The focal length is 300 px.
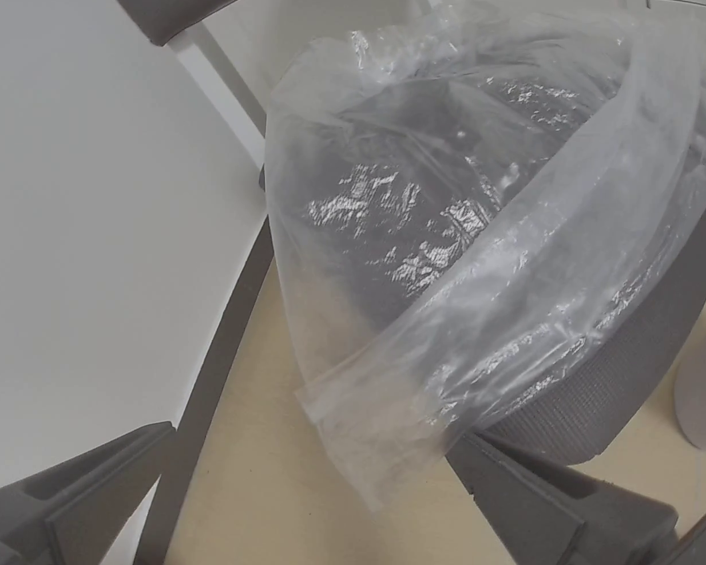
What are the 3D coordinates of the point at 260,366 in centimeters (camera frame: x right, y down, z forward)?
(-22.6, 20.9, 69.7)

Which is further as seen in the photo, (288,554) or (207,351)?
(207,351)

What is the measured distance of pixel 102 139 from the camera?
43.0 cm

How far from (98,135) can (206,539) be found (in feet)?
2.929

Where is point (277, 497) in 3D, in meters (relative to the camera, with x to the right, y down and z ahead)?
(-0.136, 0.427, 0.494)

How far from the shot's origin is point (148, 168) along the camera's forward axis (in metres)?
0.535

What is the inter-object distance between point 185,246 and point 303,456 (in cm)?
53.7

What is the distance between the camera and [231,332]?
2.428 feet

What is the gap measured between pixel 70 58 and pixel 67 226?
36.5 centimetres

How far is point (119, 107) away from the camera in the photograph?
1.501 ft

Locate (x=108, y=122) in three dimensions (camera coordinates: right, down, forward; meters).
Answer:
(-0.493, -0.338, 0.439)

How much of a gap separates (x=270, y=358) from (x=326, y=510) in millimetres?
371

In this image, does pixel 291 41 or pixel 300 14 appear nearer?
pixel 300 14

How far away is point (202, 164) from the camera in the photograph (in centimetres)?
67.9

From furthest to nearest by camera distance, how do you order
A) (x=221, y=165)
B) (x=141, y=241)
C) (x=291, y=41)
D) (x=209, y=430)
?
(x=221, y=165) > (x=209, y=430) > (x=141, y=241) > (x=291, y=41)

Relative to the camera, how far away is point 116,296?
1.530 feet

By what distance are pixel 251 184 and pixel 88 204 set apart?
1.631ft

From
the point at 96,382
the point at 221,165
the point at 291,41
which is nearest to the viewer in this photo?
the point at 96,382

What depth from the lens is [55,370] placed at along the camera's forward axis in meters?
0.342

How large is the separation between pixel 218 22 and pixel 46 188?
45.4cm

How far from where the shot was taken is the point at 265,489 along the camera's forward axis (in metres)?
0.511

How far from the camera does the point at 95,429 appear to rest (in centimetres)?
39.2

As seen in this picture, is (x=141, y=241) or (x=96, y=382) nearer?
(x=96, y=382)
